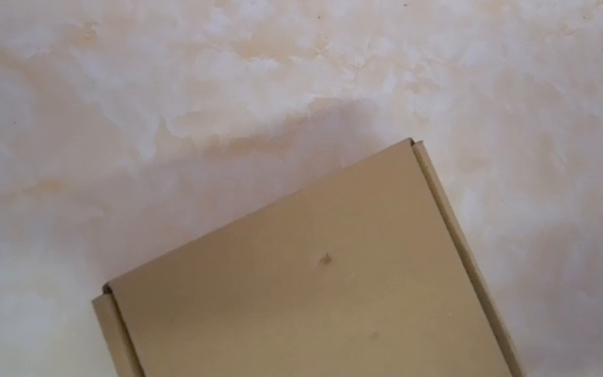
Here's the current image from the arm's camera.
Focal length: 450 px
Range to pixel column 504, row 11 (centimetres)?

31.4

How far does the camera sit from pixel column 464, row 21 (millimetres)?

300

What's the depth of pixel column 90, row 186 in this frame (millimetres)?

212

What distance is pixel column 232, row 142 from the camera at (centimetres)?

23.8

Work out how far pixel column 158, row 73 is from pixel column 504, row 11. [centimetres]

23.8

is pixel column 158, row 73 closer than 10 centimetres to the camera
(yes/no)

No

